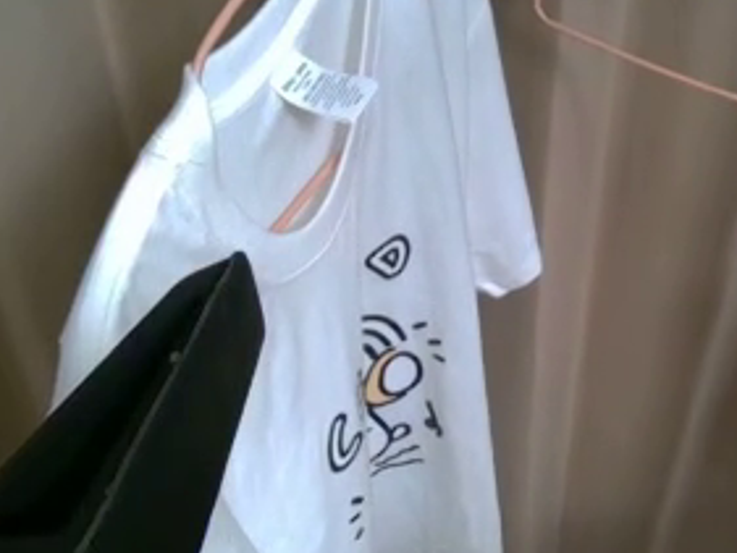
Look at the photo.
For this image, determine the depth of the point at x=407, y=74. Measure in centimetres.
51.1 cm.
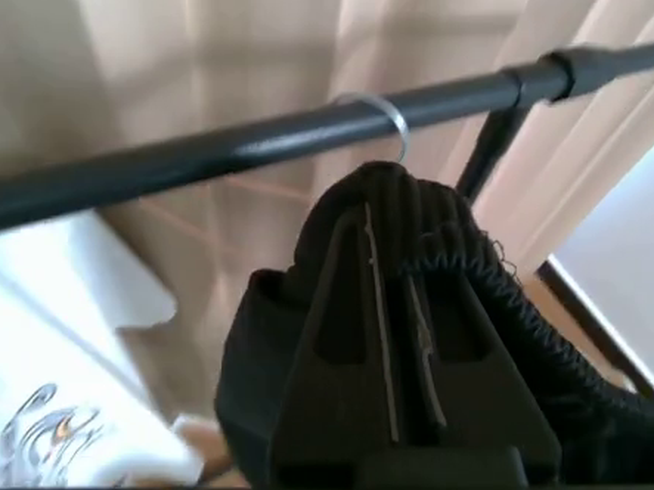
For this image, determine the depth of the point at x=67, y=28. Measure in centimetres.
33.4 cm.
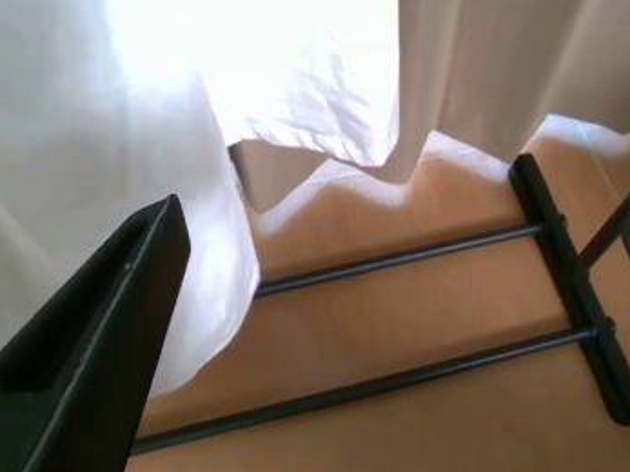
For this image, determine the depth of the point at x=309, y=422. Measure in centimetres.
75.0 cm.
